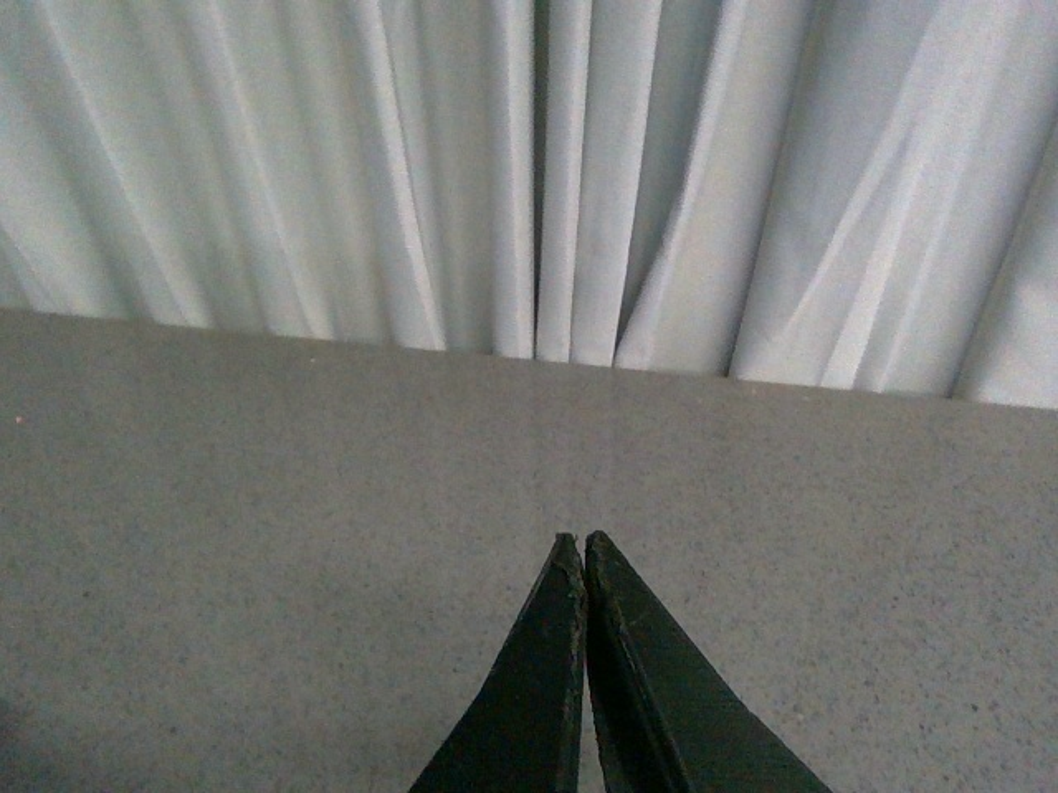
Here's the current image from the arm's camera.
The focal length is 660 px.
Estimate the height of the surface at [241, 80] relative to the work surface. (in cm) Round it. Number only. 23
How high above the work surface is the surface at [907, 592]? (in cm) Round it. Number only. 0
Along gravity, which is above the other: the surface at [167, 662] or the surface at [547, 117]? surface at [547, 117]
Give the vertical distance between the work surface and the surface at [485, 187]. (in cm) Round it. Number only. 16
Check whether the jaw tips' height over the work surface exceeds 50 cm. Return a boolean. false
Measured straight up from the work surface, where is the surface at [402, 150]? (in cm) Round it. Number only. 19
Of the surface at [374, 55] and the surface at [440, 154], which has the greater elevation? surface at [374, 55]
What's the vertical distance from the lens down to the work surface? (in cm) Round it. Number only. 31
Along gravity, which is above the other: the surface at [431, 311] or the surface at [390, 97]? surface at [390, 97]
